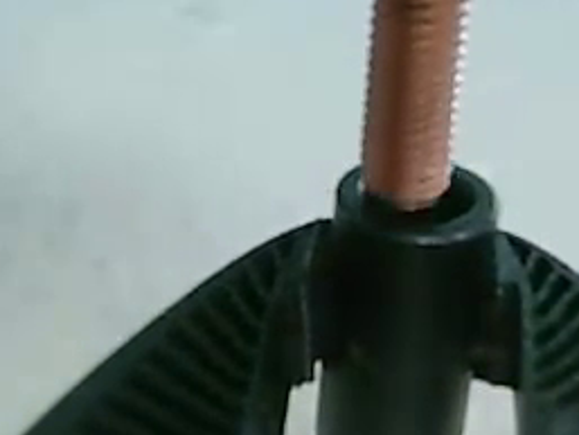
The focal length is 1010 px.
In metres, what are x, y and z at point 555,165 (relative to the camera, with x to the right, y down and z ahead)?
(0.094, -0.018, 0.355)

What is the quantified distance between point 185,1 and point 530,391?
1.265 ft

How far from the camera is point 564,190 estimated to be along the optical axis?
344 millimetres

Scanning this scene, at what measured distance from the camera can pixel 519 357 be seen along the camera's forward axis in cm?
11.2

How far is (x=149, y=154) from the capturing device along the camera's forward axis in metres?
0.379

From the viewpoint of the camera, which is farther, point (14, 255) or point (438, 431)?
point (14, 255)

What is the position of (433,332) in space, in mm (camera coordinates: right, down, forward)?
(17, 14, 124)

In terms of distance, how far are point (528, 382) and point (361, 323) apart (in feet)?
0.093

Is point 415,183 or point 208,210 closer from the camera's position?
point 415,183

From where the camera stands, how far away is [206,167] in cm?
37.5

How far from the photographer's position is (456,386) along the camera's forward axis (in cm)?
13.1

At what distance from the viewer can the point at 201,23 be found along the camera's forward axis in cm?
44.9

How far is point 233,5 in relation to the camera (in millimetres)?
463

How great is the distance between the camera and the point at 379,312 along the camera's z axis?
0.124 metres

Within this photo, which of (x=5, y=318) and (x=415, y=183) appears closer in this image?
(x=415, y=183)

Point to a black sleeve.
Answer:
[404, 393]

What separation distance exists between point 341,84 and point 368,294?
302mm
